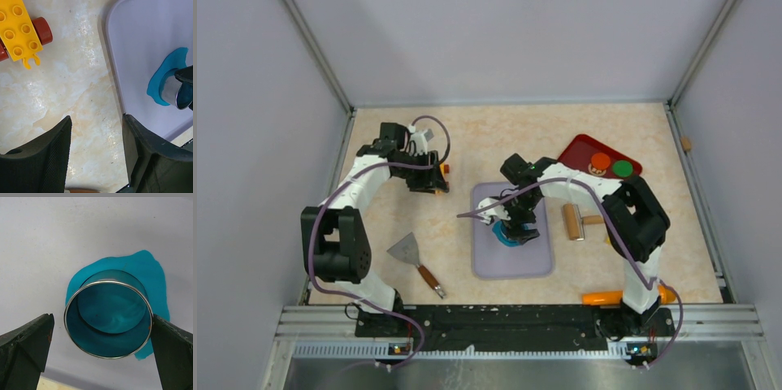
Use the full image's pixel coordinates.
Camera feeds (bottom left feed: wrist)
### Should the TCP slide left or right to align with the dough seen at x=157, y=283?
Right

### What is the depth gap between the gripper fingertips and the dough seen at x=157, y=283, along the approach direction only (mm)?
30 mm

